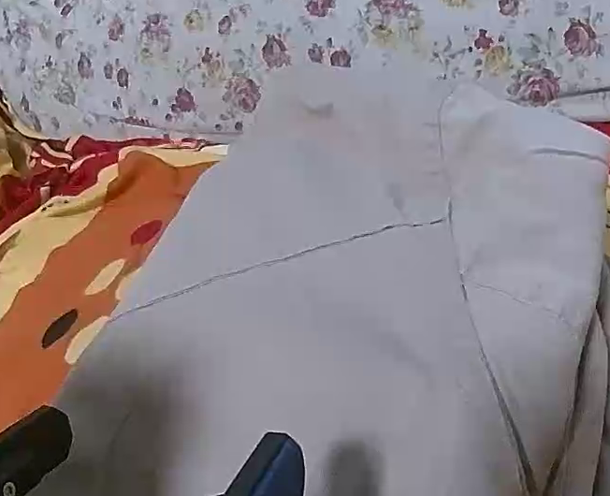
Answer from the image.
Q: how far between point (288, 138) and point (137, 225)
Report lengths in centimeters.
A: 21.1 cm
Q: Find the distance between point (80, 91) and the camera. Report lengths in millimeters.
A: 612 mm
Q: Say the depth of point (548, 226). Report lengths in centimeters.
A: 17.3 cm
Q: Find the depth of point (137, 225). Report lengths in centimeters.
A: 43.6 cm
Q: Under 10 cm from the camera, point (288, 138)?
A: No
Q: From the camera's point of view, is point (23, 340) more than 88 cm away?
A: No
